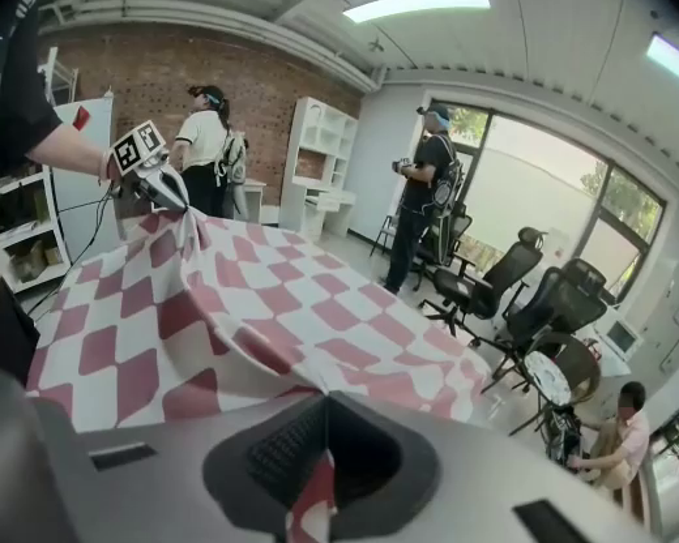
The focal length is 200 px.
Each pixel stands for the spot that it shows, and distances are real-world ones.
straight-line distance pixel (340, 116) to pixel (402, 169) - 6.3 feet
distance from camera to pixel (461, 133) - 7.8 feet
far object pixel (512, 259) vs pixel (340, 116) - Pixel (340, 116)
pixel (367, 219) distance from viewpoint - 11.4 feet
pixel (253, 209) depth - 7.4 feet
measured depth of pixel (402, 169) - 4.9 feet
